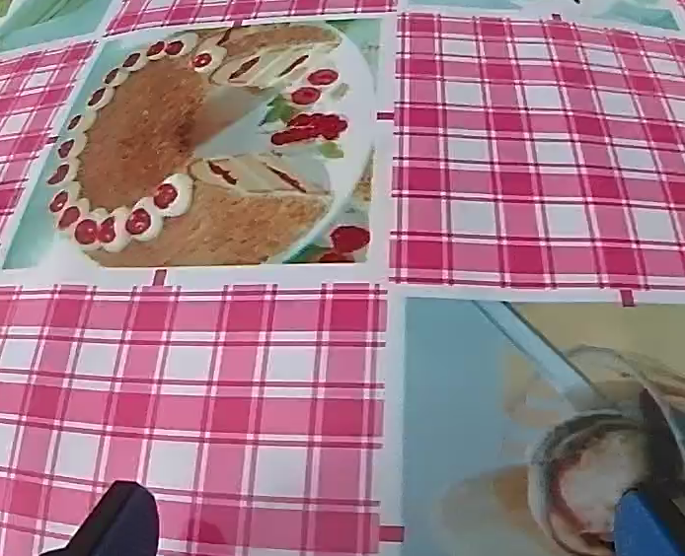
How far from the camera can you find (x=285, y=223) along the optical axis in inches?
6.63

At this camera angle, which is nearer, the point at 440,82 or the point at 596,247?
the point at 596,247

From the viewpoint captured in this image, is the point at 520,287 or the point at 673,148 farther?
the point at 673,148

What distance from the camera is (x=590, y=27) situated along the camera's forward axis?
21.1cm

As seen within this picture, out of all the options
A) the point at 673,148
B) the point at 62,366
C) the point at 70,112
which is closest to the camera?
the point at 62,366

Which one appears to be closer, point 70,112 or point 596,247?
point 596,247

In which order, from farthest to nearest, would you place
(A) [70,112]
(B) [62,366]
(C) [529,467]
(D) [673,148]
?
1. (A) [70,112]
2. (D) [673,148]
3. (B) [62,366]
4. (C) [529,467]

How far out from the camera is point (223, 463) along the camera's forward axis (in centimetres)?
13.4

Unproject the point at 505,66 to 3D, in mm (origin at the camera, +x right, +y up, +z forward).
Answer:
(56, 75, 199)

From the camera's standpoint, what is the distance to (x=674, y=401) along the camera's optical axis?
0.130 meters

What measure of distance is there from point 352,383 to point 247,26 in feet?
0.508

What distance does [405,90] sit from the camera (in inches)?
7.66

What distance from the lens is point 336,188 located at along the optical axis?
0.173 meters

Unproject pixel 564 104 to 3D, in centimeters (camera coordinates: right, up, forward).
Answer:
(7.3, 5.9, 18.7)

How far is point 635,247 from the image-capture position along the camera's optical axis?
154 mm

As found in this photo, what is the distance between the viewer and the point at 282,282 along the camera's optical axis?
0.518ft

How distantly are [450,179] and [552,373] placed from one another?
64mm

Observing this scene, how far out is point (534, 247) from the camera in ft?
0.516

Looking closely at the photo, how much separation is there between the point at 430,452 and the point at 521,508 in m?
0.024

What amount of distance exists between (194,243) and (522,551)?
11.7cm

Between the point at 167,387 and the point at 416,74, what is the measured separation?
0.130 metres

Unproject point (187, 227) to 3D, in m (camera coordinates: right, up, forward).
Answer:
(-0.045, 0.015, 0.172)

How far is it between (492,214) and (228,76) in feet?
0.352
